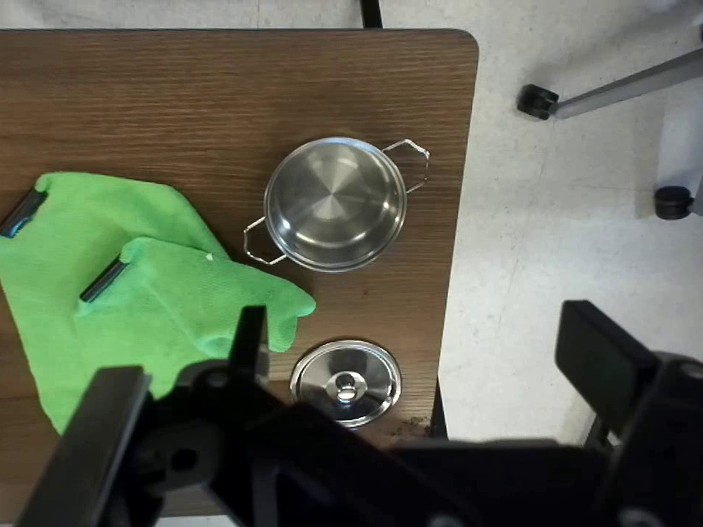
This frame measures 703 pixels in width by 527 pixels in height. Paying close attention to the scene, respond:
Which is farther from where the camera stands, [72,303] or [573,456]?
[72,303]

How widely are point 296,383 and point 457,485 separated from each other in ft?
1.33

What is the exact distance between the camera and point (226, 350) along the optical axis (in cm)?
43.0

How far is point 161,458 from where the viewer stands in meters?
0.09

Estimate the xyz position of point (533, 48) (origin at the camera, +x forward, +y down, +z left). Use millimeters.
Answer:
(1055, -414, -349)

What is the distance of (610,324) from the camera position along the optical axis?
0.474 feet

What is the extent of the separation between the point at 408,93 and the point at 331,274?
15.1 centimetres

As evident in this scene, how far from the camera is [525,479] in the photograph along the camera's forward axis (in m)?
0.09

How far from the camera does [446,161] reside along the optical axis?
15.83 inches

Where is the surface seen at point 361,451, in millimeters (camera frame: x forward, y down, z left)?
(89, 31, -2)

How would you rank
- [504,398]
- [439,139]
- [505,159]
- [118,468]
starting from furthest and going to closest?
[504,398], [505,159], [439,139], [118,468]

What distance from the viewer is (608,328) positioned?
0.468ft

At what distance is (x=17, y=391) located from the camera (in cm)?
46.1

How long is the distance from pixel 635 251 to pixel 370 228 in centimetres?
108.2

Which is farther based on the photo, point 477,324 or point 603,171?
point 477,324

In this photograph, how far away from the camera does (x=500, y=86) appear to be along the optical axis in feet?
3.56

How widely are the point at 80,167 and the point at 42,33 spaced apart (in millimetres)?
90

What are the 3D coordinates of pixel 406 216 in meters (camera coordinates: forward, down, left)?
(0.419, -0.037, -0.043)

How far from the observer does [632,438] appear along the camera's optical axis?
0.308 ft

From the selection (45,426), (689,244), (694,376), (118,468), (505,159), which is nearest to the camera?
(118,468)

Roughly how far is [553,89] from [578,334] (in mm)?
1066

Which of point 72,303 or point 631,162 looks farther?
point 631,162

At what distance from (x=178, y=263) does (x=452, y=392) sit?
1.19 metres
